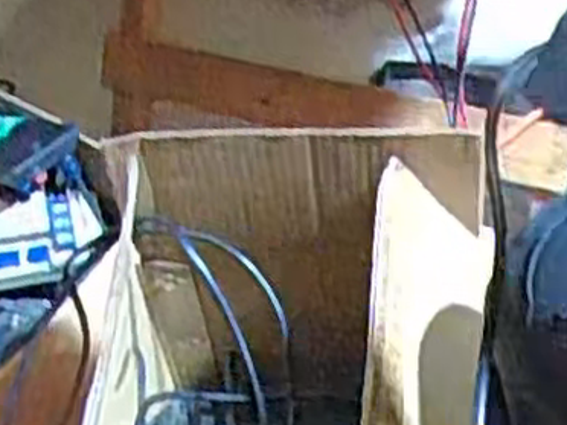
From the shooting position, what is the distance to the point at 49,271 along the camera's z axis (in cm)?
89.7

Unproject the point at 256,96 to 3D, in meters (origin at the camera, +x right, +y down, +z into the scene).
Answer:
(-0.025, -0.108, 1.042)

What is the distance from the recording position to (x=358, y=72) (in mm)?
1292

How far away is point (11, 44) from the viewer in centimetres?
146.4

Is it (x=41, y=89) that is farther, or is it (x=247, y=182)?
(x=41, y=89)

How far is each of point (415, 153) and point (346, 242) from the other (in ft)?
0.30

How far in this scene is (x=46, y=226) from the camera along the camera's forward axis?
0.90 metres

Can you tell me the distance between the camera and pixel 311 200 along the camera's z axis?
66.5 centimetres

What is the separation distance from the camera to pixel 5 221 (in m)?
0.90

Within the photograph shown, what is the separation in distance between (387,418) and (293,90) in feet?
1.70

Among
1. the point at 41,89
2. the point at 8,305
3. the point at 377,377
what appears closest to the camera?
the point at 377,377

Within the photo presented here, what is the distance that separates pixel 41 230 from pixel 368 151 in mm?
359

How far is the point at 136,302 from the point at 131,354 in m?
0.04

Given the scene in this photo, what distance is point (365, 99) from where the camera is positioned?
1.00 meters

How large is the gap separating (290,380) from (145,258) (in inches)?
4.88

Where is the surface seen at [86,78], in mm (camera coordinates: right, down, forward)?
(-263, -180, 1513)

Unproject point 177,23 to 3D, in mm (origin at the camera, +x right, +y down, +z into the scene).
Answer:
(-129, -231, 1370)

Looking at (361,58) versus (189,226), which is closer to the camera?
(189,226)

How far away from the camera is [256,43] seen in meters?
1.36

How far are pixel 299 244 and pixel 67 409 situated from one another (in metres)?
0.25

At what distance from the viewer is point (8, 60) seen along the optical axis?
1483mm

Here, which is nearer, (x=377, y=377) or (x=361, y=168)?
(x=377, y=377)

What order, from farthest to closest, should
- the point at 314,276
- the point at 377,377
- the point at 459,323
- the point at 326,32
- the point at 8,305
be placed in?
1. the point at 326,32
2. the point at 8,305
3. the point at 314,276
4. the point at 459,323
5. the point at 377,377
